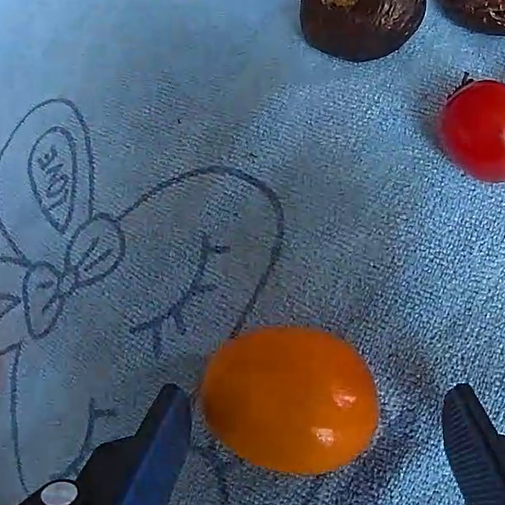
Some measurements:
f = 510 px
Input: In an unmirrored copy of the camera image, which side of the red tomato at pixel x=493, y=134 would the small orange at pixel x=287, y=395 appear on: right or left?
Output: Left
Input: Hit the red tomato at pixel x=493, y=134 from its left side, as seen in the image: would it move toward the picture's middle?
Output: No
